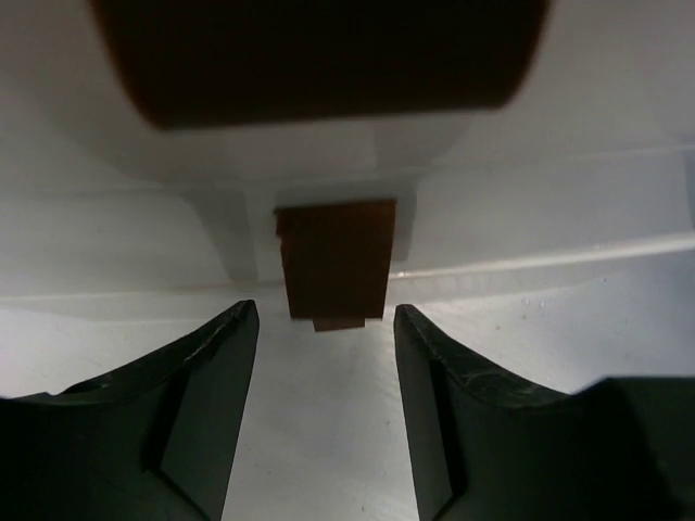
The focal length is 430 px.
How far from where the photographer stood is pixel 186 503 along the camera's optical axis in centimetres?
8.7

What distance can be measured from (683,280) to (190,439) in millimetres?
233

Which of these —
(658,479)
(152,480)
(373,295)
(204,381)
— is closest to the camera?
(658,479)

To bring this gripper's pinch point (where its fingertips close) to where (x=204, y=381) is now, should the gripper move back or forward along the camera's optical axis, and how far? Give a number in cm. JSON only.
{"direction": "back", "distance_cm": 5.3}

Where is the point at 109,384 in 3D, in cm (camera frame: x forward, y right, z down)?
(7.6, -4.2, 2.2)

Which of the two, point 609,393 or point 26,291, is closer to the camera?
point 609,393

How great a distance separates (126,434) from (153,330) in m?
0.15

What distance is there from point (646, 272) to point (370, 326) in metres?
0.14

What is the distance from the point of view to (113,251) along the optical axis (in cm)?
20.6

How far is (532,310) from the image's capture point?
0.668 ft

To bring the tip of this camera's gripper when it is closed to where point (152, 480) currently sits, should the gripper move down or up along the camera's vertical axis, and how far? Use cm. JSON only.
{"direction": "down", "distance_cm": 2.0}

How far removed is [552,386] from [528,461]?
0.17 meters

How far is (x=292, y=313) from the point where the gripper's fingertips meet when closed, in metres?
0.04

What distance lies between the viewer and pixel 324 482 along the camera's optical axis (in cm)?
18.8

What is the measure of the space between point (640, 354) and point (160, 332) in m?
0.23

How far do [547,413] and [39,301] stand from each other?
235 mm

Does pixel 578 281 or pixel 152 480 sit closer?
pixel 152 480

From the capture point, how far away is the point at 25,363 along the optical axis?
0.656ft

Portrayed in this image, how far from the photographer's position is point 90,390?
7.3 cm

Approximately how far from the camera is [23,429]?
0.150 feet

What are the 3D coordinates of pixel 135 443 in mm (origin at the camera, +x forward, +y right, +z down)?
(65, -31, 27)

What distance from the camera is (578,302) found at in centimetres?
20.4

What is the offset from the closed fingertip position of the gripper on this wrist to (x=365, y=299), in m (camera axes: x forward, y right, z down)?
(0.033, 0.017, -0.002)

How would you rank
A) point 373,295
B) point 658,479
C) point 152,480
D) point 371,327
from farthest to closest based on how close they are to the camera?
point 371,327 → point 373,295 → point 152,480 → point 658,479

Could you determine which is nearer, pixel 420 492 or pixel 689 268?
pixel 420 492

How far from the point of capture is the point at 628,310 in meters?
0.20

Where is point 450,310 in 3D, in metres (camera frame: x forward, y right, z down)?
(0.204, 0.053, 0.022)
